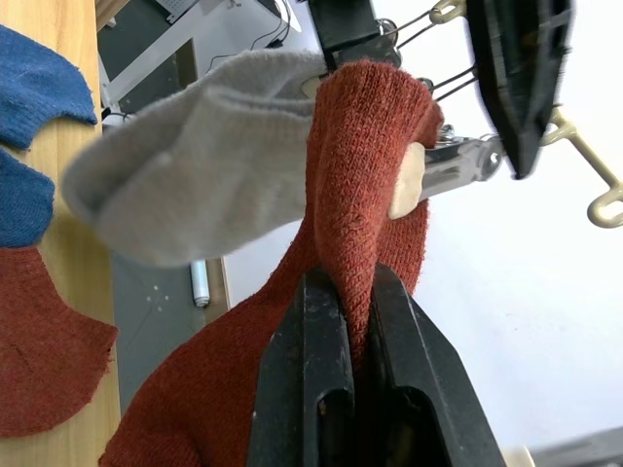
### How far is pixel 367,197 located from pixel 545,111, in centimetres?
9.2 centimeters

### How far is pixel 40,256 located from pixel 389,77, in centimetres?
24.3 centimeters

### How far is pixel 454,400 located from pixel 341,212, in centimetres?
3.8 centimeters

### Which lies at the greater depth: pixel 545,111 or pixel 341,212?
Pixel 545,111

### In this picture, how far from the camera is pixel 389,77, in centimetres?
8.2 centimeters

### At what distance from the camera does pixel 209,339 appear, in centimetres?
11.2 centimeters

### Which of pixel 454,400 and pixel 40,256 is at the greater distance from the camera?
Pixel 40,256

